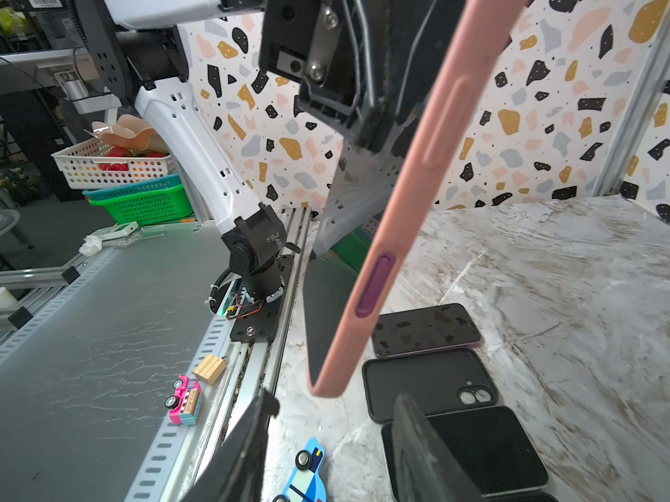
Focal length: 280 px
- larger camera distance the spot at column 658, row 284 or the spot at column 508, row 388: spot at column 658, row 284
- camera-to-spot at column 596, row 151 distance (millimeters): 655
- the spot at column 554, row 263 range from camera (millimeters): 493
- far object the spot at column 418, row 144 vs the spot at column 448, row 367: spot at column 448, row 367
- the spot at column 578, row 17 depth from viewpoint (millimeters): 536
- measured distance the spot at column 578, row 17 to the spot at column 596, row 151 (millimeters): 272
